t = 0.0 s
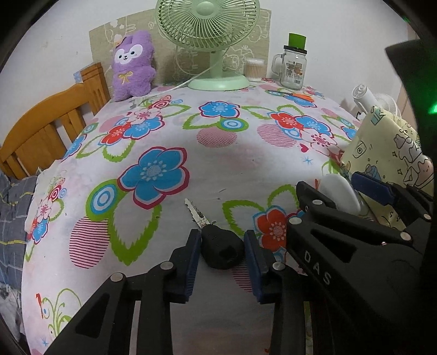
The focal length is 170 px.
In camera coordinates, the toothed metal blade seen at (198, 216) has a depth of 141mm.
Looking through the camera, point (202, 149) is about 200mm away.
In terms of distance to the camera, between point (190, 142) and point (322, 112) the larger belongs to point (322, 112).
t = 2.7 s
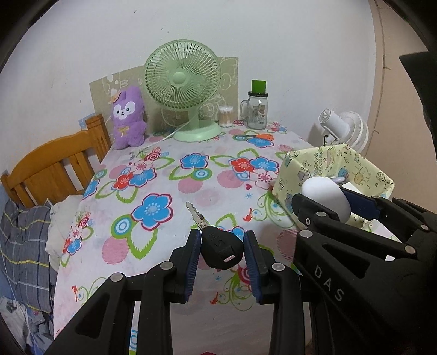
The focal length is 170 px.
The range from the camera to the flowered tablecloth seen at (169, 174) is 382mm.
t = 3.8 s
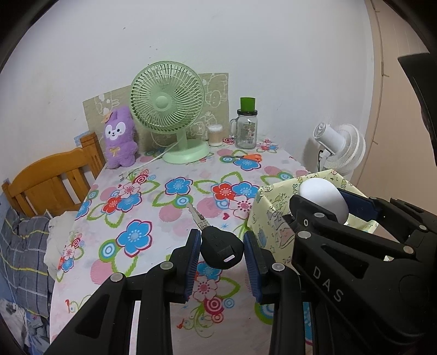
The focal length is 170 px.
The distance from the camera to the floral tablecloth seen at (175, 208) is 367mm.
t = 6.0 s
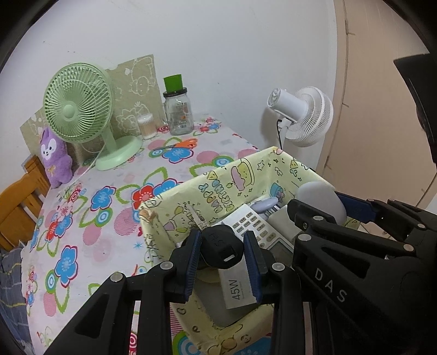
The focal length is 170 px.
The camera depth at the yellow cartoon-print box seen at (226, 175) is 200mm.
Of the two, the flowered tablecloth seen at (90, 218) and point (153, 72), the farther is point (153, 72).
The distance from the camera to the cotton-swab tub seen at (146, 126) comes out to 473mm.
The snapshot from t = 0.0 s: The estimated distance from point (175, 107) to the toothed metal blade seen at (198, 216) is 246mm.
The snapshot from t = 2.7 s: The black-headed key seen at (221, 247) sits 114mm from the camera.
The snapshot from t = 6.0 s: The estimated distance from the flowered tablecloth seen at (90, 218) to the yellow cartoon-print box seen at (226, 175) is 308mm.
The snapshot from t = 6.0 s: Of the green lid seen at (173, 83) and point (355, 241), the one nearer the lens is point (355, 241).
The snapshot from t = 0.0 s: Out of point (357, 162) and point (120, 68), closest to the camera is point (357, 162).
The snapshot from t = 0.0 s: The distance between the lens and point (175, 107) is 290mm.
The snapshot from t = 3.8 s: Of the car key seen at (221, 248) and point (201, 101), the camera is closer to the car key seen at (221, 248).
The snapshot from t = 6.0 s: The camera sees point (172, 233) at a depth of 204mm.
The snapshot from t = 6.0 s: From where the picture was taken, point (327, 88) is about 763mm away.
